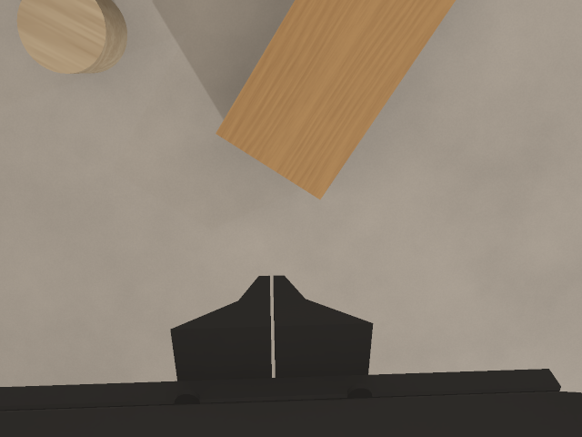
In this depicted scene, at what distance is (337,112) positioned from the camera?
212mm

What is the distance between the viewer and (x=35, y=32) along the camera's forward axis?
0.694ft

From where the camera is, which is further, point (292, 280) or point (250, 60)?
point (292, 280)

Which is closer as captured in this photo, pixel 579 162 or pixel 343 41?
pixel 343 41

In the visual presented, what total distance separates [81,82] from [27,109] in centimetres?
3.0

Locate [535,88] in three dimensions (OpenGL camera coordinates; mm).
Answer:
(115, 61, -241)

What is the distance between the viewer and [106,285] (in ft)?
0.90

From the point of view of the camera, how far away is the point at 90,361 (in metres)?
0.29

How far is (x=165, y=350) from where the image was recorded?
11.16 inches

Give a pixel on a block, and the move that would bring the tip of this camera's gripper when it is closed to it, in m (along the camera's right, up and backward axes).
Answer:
[326,83], offset (0.020, 0.078, -0.061)

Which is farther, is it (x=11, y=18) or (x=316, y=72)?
(x=11, y=18)

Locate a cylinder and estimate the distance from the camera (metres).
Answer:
(73, 34), 0.211 metres

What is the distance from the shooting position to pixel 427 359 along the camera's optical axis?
282mm

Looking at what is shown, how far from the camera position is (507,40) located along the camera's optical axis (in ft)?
0.77

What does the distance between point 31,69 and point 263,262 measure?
0.15 metres

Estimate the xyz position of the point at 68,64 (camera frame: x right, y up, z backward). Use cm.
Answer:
(-9.4, 6.5, -21.5)

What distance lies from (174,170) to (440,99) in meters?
0.13

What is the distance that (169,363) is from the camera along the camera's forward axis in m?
0.29

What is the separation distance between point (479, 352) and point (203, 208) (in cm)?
17.0
